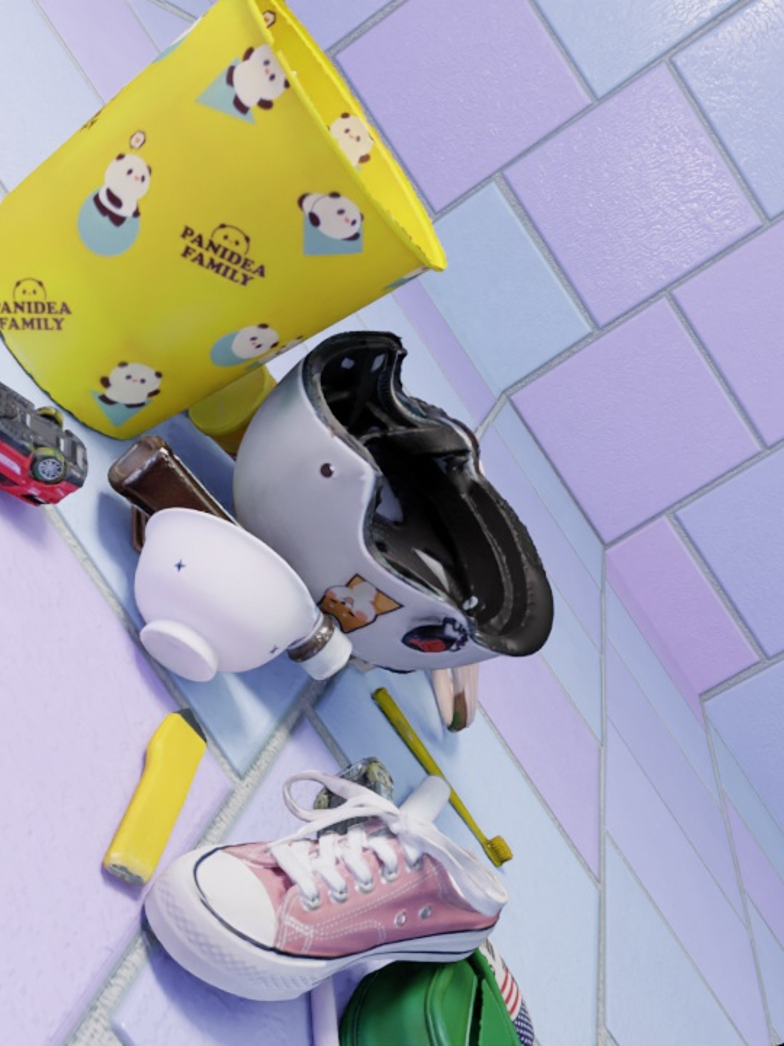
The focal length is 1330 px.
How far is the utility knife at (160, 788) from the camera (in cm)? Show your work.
Edges: (189, 712), (122, 881)
Actual size parallel to the image plane ≈ 9.5 cm
Size in the image = √((189 - 122)² + (881 - 712)²) = 182 px
Distance = focal length · actual size / size in the image = 1330 · 9.5 / 182 = 69.4 cm
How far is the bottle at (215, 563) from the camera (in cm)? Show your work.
Edges: (116, 460), (333, 676)
Actual size parallel to the image plane ≈ 19.8 cm
Size in the image = √((333 - 116)² + (676 - 460)²) = 306 px
Distance = focal length · actual size / size in the image = 1330 · 19.8 / 306 = 86.1 cm
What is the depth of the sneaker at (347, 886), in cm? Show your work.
Edges: (159, 944), (491, 866)
Actual size parallel to the image plane ≈ 18.0 cm
Size in the image = √((491 - 159)² + (944 - 866)²) = 341 px
Distance = focal length · actual size / size in the image = 1330 · 18.0 / 341 = 70.2 cm
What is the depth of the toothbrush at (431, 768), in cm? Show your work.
Edges: (376, 687), (506, 863)
Actual size parallel to the image plane ≈ 18.2 cm
Size in the image = √((506 - 376)² + (863 - 687)²) = 219 px
Distance = focal length · actual size / size in the image = 1330 · 18.2 / 219 = 110.5 cm
